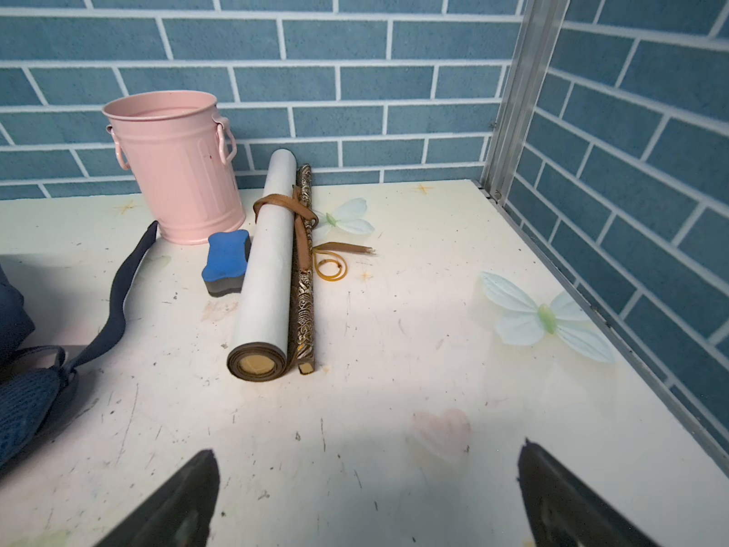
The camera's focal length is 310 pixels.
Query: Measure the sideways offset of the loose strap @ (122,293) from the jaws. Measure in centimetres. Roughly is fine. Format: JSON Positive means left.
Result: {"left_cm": 20}
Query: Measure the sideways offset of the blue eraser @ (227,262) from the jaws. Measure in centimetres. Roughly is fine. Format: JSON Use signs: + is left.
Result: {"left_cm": 12}
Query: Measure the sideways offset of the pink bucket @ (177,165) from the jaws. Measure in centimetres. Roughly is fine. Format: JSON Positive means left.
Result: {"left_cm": 17}
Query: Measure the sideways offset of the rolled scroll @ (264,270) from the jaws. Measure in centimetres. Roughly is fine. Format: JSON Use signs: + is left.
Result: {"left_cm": 8}
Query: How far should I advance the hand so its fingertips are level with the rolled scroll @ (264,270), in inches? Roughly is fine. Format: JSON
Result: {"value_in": 6}
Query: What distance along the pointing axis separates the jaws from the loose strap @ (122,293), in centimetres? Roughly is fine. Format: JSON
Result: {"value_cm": 17}
